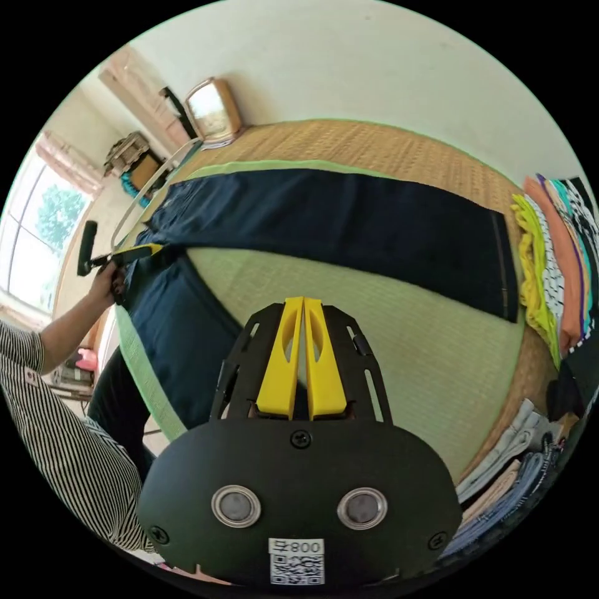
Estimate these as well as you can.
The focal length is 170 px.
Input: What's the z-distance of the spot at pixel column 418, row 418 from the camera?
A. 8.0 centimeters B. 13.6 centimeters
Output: B. 13.6 centimeters
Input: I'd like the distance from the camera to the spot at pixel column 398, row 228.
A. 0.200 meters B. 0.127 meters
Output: A. 0.200 meters
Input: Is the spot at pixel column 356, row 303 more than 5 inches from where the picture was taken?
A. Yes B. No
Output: A. Yes
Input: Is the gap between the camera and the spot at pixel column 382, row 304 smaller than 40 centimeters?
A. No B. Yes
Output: B. Yes
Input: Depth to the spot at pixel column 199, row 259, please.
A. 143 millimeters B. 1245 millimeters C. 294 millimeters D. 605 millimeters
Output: C. 294 millimeters
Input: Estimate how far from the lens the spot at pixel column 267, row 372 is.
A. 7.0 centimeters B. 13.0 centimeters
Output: A. 7.0 centimeters
